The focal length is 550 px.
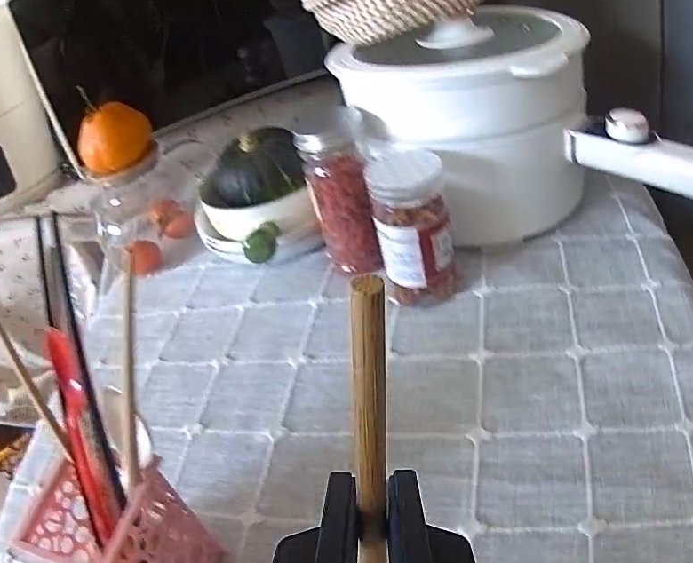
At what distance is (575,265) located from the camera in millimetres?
442

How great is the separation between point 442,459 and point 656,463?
0.459ft

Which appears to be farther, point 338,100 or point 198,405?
point 338,100

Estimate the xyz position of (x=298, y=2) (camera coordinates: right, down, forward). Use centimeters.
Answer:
(-6.0, -33.2, 58.6)

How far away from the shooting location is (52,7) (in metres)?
0.493

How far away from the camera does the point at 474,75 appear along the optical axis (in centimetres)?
37.2

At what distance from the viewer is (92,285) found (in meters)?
0.670

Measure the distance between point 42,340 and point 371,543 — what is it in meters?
0.747

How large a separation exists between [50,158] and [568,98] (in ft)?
2.124

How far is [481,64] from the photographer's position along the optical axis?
1.219 feet

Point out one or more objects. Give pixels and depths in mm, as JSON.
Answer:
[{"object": "red spoon", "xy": [70, 386], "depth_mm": 261}, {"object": "orange", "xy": [116, 136], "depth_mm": 507}, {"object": "pink perforated utensil basket", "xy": [145, 544], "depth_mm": 249}, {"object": "dark squash", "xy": [250, 186], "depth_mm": 521}]

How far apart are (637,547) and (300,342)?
0.302m

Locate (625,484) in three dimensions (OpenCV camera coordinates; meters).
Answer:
(0.169, 0.119, 0.283)

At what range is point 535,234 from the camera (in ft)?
1.548

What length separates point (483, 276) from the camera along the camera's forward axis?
0.459 m

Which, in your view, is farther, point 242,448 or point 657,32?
point 657,32

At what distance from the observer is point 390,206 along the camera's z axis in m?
0.399
